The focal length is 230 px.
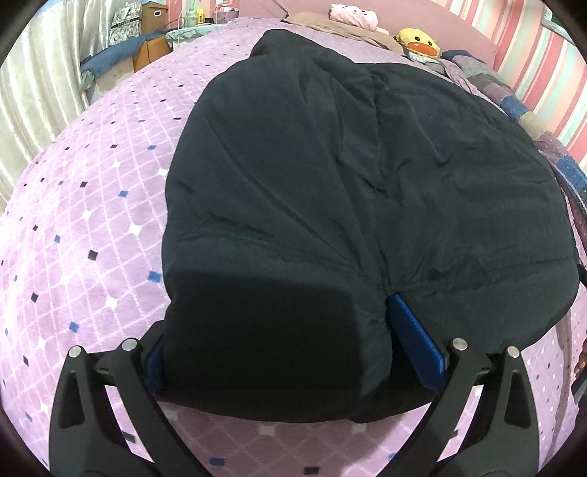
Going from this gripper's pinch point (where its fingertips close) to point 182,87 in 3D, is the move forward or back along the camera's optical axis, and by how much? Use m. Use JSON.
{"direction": "forward", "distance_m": 0.088}

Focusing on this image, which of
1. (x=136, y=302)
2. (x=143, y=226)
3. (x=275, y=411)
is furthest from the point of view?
(x=143, y=226)

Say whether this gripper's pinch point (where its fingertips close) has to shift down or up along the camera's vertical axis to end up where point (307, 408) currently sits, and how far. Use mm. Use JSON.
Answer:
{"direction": "down", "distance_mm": 29}

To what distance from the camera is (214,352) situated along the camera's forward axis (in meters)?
0.067

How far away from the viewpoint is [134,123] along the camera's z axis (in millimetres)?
166

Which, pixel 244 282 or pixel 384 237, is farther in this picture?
pixel 384 237

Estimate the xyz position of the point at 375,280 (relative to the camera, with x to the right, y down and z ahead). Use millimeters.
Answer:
(39, 22, 102)

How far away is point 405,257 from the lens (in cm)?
10.7

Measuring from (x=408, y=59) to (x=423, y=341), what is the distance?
1381mm

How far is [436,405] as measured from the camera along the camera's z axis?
0.127 feet

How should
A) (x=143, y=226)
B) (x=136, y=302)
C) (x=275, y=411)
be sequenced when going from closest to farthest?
(x=275, y=411) < (x=136, y=302) < (x=143, y=226)

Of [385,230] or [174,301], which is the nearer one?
[174,301]

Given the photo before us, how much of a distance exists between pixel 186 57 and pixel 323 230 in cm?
47.1

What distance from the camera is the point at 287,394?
65 millimetres

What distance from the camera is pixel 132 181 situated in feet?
0.423

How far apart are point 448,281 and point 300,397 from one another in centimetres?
9.7

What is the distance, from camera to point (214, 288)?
0.076 metres

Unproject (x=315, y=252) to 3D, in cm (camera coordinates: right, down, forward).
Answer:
(0.9, 0.7, 9.4)

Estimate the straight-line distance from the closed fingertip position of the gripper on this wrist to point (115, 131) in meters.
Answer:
0.230

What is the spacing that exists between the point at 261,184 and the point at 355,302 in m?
0.064

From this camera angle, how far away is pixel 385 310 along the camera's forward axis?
0.100m

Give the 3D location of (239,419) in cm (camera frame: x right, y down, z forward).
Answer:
(-2.6, 8.7, 7.8)

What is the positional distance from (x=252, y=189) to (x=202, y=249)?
3.3 centimetres

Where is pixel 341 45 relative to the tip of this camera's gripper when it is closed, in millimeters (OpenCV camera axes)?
(163, -684, 432)

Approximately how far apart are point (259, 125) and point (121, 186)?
4.27 inches

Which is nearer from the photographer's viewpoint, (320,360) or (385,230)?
(320,360)

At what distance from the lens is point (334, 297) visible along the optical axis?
8.3 cm
